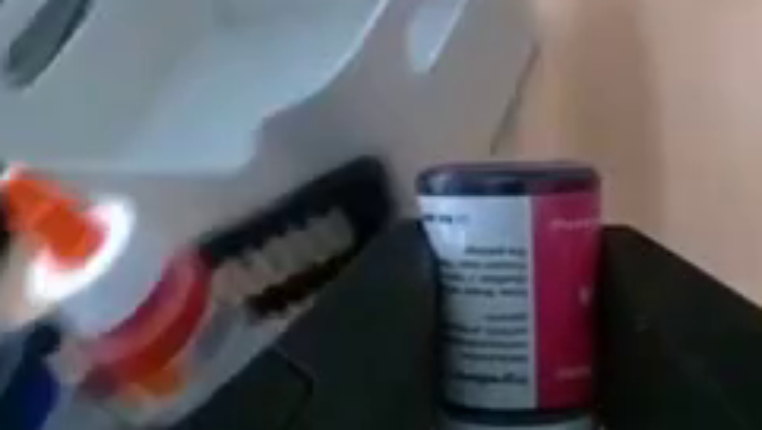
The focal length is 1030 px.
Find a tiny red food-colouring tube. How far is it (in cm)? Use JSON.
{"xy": [510, 213], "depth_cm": 9.4}
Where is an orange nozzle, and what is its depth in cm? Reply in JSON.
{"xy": [45, 216], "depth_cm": 22.0}
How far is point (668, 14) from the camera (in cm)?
35.4
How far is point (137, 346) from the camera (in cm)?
23.1
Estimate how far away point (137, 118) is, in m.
0.44
